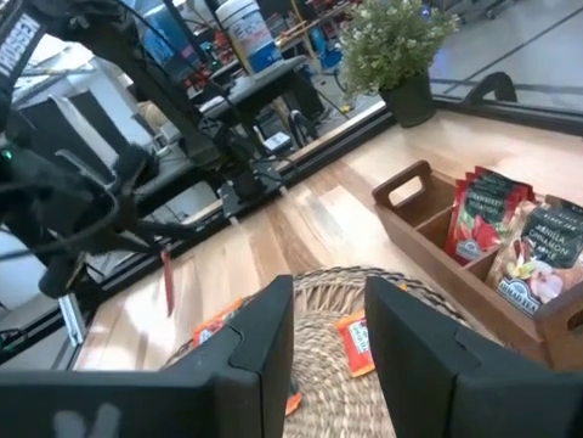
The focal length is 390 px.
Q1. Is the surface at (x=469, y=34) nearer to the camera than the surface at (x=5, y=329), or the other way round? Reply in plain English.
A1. Closer: the surface at (x=5, y=329)

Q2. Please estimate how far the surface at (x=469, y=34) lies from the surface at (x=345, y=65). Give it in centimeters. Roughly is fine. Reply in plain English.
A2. The distance is about 389 centimeters.

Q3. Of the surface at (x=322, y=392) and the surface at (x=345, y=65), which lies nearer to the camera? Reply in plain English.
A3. The surface at (x=322, y=392) is nearer the lens.

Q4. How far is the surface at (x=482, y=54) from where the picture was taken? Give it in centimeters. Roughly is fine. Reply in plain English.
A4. I'd estimate 327 centimeters.

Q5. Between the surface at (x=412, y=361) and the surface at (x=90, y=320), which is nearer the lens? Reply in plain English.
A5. It's the surface at (x=412, y=361).

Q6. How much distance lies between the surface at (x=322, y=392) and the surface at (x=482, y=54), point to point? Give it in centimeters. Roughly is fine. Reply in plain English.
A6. approx 367 centimeters

